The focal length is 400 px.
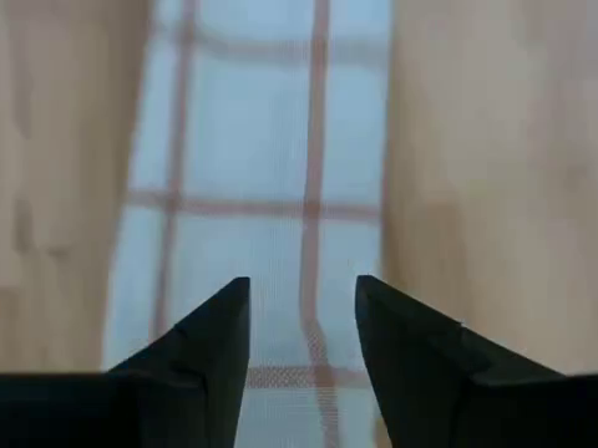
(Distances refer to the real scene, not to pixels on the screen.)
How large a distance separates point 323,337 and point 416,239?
62mm

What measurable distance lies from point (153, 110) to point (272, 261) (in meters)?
0.081

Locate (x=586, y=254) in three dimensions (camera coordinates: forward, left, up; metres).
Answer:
(0.208, -0.142, -0.015)

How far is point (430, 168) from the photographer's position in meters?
0.193

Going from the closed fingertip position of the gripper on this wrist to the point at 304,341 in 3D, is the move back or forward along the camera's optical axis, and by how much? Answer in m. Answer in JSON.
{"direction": "forward", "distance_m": 0.063}

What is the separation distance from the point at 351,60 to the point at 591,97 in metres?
0.128

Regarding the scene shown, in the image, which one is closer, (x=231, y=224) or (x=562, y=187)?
(x=231, y=224)

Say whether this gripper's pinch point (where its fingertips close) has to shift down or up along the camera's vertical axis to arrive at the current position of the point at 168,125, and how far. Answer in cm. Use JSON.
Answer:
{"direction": "up", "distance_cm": 6.2}

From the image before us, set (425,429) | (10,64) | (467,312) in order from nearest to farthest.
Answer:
(425,429)
(10,64)
(467,312)

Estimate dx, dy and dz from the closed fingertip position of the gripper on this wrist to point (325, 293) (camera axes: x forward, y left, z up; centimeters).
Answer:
(6.7, -0.9, -1.0)

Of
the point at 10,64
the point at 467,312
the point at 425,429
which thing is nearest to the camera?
the point at 425,429

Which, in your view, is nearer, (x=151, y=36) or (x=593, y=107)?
(x=151, y=36)

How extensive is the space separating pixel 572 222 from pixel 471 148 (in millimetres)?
64

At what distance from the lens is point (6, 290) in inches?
5.93

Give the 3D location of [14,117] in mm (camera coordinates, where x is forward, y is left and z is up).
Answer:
(156, 117, 44)

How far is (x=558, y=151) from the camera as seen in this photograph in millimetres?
209

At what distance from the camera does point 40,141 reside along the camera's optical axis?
0.157 metres

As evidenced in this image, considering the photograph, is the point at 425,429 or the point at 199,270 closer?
the point at 425,429

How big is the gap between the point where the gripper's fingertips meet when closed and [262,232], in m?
0.067

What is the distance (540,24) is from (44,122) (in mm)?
240

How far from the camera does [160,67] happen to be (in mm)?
168

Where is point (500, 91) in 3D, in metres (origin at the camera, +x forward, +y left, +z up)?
(0.204, -0.098, 0.065)

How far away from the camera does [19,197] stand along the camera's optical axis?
0.154 meters

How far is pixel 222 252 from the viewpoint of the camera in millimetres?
167

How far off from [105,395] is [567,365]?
0.229 meters

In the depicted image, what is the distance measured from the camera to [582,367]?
203mm

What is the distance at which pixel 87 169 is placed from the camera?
0.525ft
